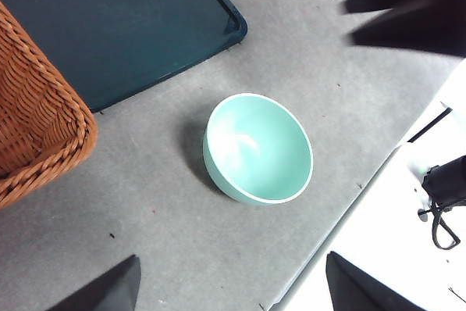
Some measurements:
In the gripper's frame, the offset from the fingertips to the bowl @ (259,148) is 28 mm right, 41 mm down and 291 mm forward.
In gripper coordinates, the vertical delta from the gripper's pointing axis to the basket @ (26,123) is 9 mm up.
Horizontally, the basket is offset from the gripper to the left.
